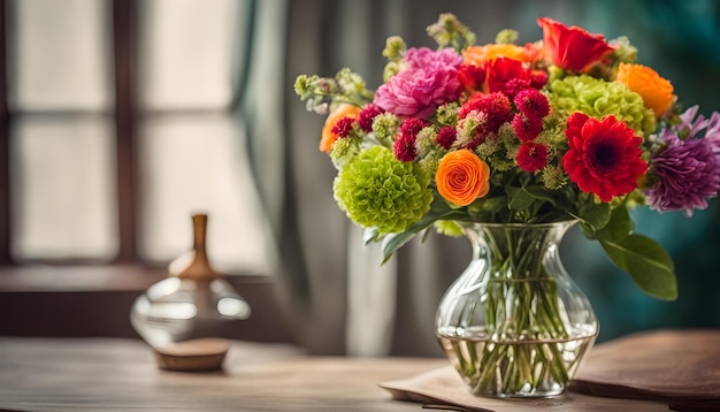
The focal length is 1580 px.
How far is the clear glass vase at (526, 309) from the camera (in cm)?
168.3
